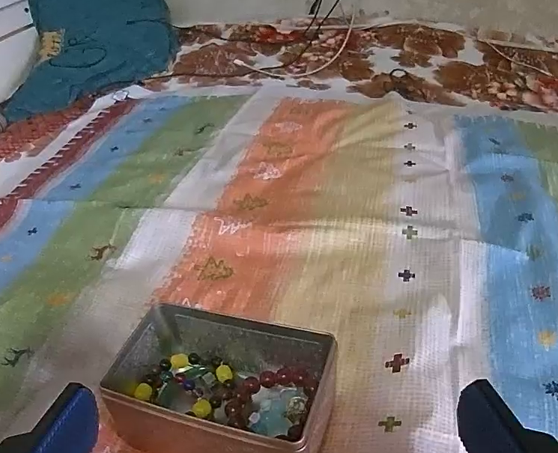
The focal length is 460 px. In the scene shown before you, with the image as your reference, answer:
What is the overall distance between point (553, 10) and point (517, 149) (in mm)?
569

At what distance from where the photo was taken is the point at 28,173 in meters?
0.689

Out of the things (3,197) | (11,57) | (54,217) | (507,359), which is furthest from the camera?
(11,57)

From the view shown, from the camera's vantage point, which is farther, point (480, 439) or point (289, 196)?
point (289, 196)

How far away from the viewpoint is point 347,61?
3.159ft

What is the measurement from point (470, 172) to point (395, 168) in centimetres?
10.7

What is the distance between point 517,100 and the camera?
821mm

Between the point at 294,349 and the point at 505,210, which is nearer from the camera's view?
the point at 294,349

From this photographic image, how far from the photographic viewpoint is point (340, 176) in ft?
1.962

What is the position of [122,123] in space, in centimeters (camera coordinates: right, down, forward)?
(-29.0, -19.5, 80.9)

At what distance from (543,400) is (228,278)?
0.314 m

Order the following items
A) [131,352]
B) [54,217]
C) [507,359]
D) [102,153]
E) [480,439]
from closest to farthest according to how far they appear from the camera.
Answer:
1. [480,439]
2. [131,352]
3. [507,359]
4. [54,217]
5. [102,153]

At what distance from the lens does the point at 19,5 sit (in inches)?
41.83

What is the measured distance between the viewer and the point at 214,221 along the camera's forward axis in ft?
1.670

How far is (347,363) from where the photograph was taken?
360 mm

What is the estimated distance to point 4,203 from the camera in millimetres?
612

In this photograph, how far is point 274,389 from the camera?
32.9 centimetres

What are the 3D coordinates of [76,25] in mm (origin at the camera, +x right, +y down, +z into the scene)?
(-531, -540, 1054)

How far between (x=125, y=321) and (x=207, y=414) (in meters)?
0.130

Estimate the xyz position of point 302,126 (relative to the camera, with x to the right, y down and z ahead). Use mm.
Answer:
(37, -161, 727)

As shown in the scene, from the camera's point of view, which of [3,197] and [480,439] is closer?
[480,439]

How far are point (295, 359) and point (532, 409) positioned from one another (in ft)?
0.628

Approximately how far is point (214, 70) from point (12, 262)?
0.658 m
